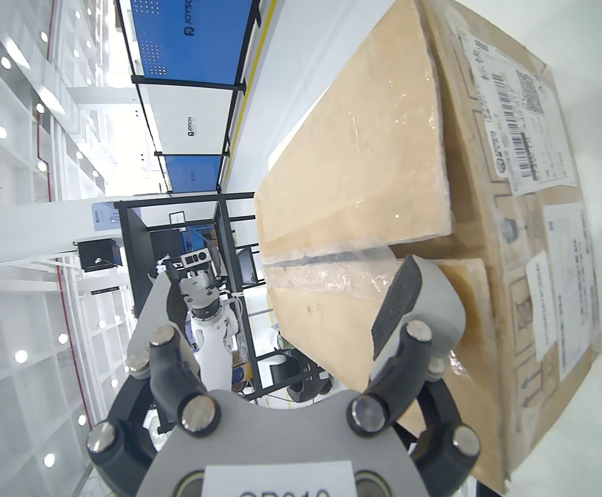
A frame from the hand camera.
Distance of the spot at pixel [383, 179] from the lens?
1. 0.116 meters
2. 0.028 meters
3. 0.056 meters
1

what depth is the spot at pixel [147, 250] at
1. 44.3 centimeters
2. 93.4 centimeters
2

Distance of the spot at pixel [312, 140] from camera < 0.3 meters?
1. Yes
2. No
1

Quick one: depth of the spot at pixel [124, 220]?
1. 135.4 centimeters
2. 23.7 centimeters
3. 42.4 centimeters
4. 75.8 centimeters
4

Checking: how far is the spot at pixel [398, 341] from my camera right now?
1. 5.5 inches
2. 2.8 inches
2

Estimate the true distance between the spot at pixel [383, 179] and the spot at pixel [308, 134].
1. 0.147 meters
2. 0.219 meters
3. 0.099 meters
3

